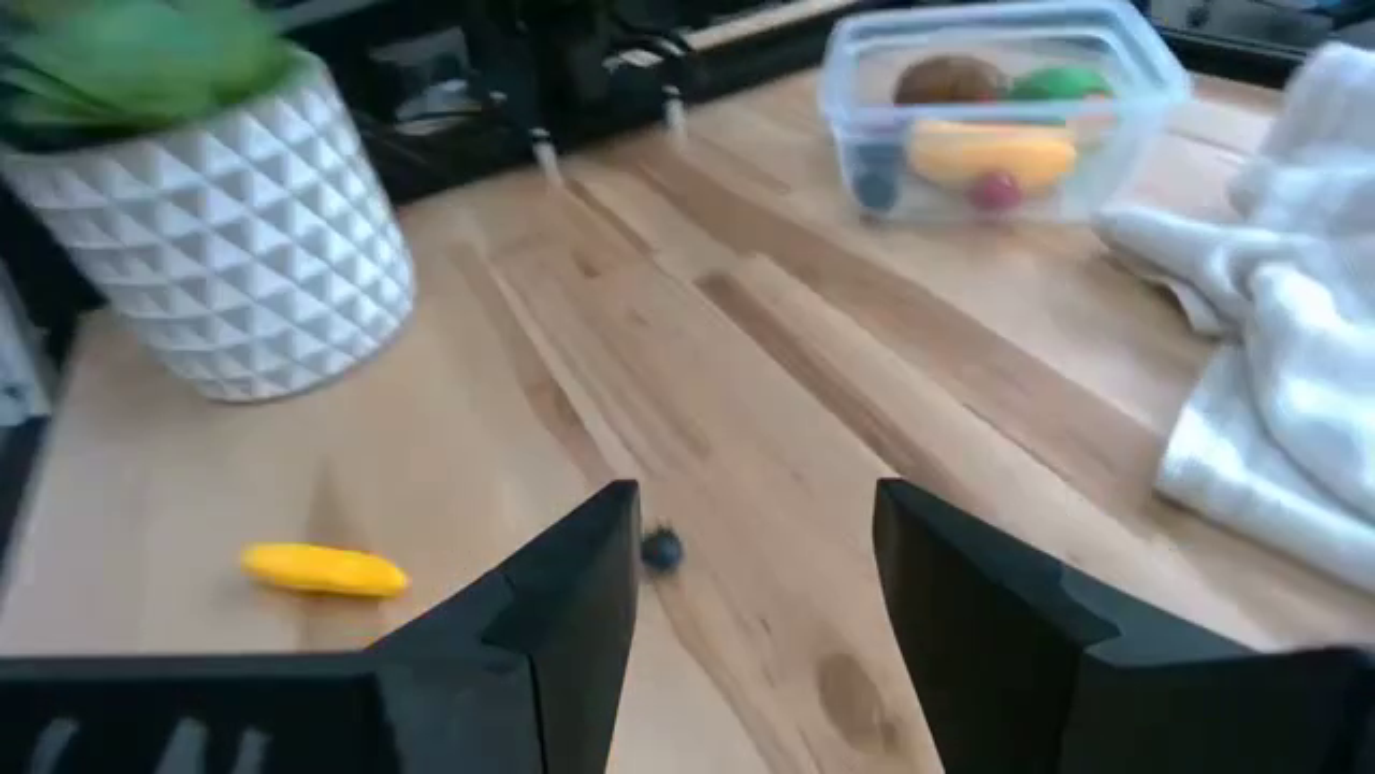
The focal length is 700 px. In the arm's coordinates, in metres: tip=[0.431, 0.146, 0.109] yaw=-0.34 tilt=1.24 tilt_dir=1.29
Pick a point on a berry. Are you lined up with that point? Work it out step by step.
Berry: pixel (660, 551)
Where the gripper would land, going straight down: below the image
Offset right in the image: about -0.040 m
Offset up in the image: about 0.069 m
Image right, in the arm's axes = (cos(yaw), sin(yaw)) = (cos(-0.34), sin(-0.34)) = (0.943, -0.333)
Image up, in the arm's axes = (-sin(yaw), cos(yaw)) = (0.333, 0.943)
Move = offset right * image right + offset up * image up = -0.040 * (0.943, -0.333) + 0.069 * (0.333, 0.943) = (-0.015, 0.078) m
Goal = tip + move = (0.431, 0.146) + (-0.015, 0.078) = (0.416, 0.224) m
Distance to move = sqrt((-0.015)^2 + 0.078^2) = 0.079 m
Lined up (within 0.02 m)? 0.079 >= 0.02, so no
